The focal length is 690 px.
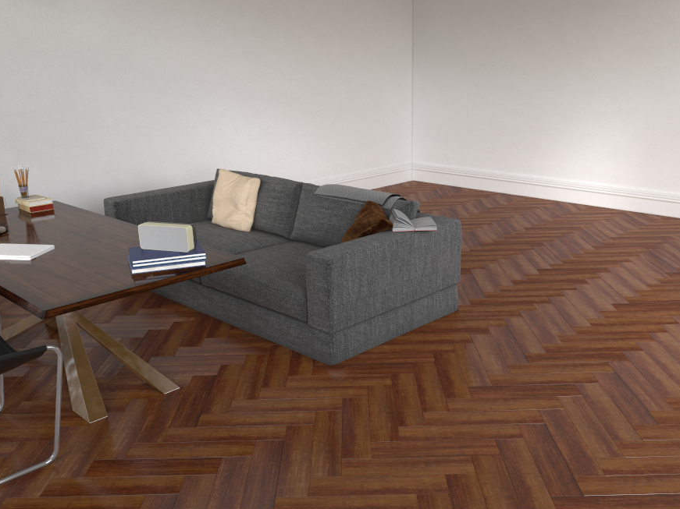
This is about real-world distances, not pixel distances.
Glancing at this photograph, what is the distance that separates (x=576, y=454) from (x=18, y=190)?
16.6 ft

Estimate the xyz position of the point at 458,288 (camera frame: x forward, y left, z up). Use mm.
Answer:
(5214, -898, -260)

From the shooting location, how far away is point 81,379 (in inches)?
142

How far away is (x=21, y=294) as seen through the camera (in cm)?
302

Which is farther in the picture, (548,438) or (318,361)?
(318,361)

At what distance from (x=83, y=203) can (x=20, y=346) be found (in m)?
2.36

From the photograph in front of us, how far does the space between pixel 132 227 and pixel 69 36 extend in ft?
9.33

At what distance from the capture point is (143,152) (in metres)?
6.79

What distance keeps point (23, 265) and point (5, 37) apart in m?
3.17

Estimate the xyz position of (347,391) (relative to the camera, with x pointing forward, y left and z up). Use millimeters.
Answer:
(3657, -37, -731)

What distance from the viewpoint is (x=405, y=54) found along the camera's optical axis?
9.16 m

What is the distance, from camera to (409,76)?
930cm

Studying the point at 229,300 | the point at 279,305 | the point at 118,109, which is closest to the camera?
the point at 279,305

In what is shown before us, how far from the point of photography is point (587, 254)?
6.00 metres

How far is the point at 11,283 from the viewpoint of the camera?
3170 millimetres

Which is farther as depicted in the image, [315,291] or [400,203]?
[400,203]

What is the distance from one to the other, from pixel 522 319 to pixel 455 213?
322 cm

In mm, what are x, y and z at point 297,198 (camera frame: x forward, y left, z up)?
(5332, 328, 429)

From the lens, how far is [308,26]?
313 inches

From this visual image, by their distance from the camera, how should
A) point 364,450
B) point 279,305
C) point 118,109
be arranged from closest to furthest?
point 364,450 → point 279,305 → point 118,109

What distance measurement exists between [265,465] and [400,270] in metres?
1.65

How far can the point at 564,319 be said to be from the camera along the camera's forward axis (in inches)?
181

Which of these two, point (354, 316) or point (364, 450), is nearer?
point (364, 450)
